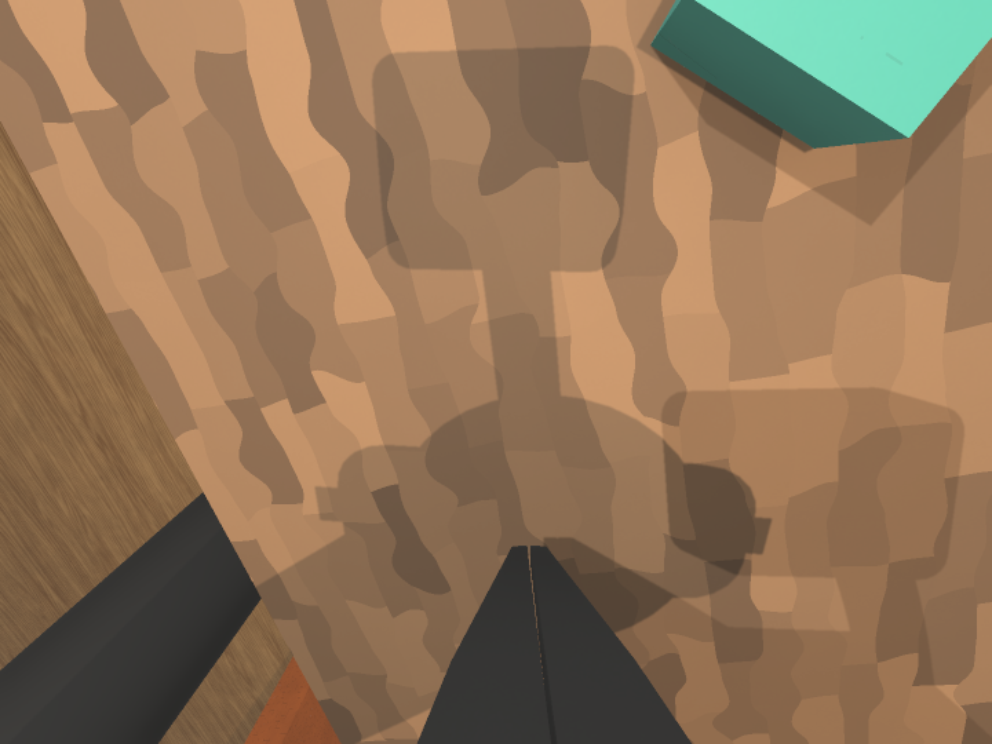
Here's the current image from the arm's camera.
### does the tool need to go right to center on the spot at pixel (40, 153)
no

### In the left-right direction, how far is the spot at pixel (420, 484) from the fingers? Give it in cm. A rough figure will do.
Around 3 centimeters to the left.

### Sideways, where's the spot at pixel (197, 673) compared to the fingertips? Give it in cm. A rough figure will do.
Best guess: 19 centimeters to the left.

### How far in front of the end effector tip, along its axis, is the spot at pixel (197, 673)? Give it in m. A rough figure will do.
0.12 meters ahead.

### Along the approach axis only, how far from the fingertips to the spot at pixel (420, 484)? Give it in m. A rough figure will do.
0.02 meters or so.

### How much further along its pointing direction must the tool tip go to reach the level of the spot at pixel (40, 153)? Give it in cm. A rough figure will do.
Approx. 3 centimeters.

